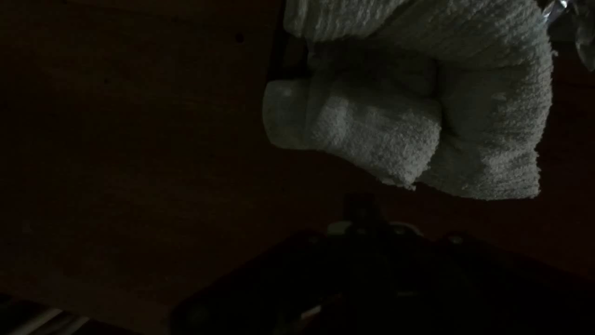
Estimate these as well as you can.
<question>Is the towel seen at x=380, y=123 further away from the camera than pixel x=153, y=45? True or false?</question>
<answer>false</answer>
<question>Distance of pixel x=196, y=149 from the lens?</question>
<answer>~40.2 cm</answer>
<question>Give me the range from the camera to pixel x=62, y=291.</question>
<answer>~55.0 cm</answer>
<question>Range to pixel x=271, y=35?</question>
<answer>~33.5 cm</answer>
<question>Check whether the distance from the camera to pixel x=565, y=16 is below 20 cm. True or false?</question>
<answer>false</answer>
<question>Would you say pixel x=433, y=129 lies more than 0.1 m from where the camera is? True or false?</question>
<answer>true</answer>
